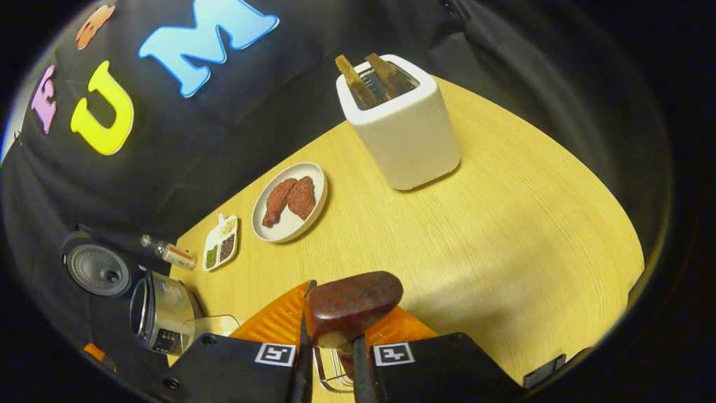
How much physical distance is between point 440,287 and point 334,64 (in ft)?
2.084

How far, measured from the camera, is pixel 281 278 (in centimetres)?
36.2

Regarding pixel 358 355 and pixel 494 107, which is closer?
pixel 358 355

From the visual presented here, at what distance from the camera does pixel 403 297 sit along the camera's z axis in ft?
0.823

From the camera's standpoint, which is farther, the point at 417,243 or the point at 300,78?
the point at 300,78

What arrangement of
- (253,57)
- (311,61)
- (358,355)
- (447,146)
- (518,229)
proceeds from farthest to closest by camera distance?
(311,61)
(253,57)
(447,146)
(518,229)
(358,355)

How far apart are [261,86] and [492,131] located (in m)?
0.564

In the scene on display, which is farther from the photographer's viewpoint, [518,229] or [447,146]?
[447,146]

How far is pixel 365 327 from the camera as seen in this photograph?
7.8cm

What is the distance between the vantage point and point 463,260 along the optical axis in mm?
241

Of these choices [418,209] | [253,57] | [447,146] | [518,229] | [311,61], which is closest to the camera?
[518,229]

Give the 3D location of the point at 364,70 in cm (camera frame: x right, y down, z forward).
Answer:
(1.6, -22.7, 29.0)

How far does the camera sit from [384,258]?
29.6 centimetres

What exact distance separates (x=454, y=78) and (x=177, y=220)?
1180mm

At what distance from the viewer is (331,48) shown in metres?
0.480

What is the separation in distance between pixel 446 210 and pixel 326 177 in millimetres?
261

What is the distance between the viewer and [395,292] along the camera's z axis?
0.080 m

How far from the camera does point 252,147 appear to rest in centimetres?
60.2

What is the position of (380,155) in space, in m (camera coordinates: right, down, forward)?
(0.029, -0.065, 0.278)

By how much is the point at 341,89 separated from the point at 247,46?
0.381 meters

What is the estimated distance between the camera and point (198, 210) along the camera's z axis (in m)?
0.672

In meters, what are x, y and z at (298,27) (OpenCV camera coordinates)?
(-0.142, -0.524, 0.406)

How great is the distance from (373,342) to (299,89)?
642 mm
